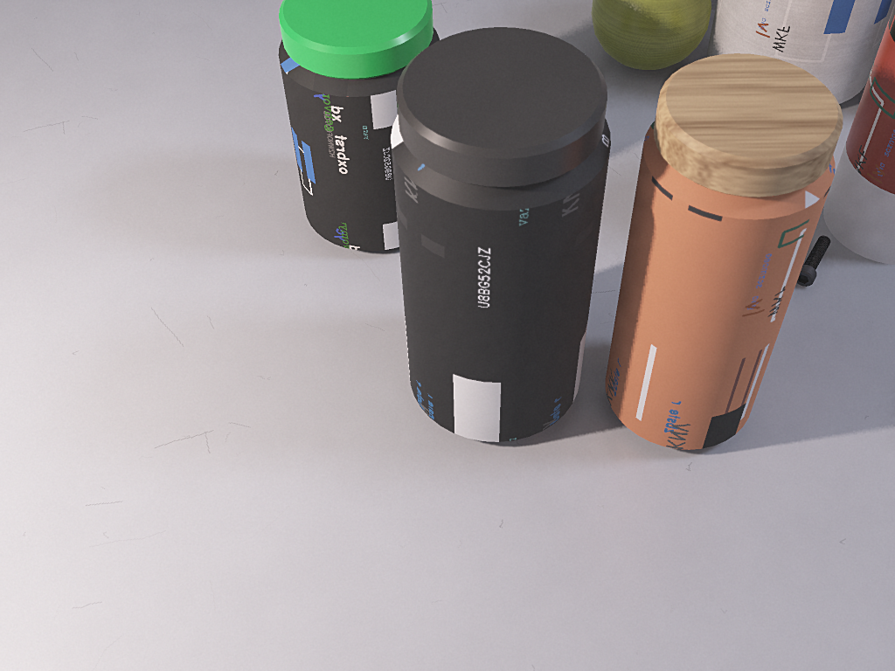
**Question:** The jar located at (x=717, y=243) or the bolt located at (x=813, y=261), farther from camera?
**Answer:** the bolt

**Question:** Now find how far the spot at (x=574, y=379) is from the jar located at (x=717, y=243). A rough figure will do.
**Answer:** About 105 millimetres apart.

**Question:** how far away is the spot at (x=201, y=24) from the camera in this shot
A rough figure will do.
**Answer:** Depth: 611 millimetres.

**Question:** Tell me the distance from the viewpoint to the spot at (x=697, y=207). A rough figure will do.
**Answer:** About 313 millimetres.

